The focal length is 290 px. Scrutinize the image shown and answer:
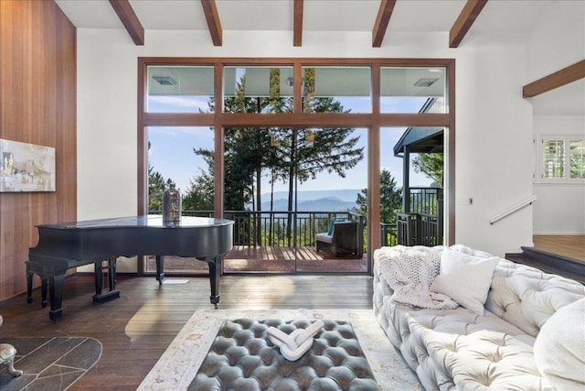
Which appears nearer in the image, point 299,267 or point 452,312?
point 452,312

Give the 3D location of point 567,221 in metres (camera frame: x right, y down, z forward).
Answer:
(5.64, 0.53, 5.98)

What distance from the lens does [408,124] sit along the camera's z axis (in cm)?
450

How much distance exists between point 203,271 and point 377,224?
2.80 meters

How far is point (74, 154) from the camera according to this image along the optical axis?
14.5ft

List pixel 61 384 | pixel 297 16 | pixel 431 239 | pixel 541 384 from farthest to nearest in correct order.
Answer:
1. pixel 431 239
2. pixel 297 16
3. pixel 61 384
4. pixel 541 384

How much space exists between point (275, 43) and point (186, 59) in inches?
54.9

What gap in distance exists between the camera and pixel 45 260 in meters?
2.96

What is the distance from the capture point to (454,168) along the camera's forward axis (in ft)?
14.8

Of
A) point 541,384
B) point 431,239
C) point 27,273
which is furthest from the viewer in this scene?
point 431,239

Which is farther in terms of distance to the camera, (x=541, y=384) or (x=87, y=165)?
(x=87, y=165)

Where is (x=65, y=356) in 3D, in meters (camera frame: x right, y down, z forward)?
(-1.83, 1.30, 2.35)

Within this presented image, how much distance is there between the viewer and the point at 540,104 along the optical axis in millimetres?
5430

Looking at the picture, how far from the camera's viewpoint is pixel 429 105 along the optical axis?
4602 millimetres

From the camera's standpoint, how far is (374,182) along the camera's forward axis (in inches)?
179

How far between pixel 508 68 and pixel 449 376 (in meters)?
4.86

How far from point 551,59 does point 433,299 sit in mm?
4338

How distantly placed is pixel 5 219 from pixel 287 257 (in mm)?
3675

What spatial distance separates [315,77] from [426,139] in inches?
80.3

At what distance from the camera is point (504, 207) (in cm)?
452

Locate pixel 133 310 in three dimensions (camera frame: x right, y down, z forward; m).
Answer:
(-1.76, 1.28, 3.23)

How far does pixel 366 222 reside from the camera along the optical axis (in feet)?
15.5
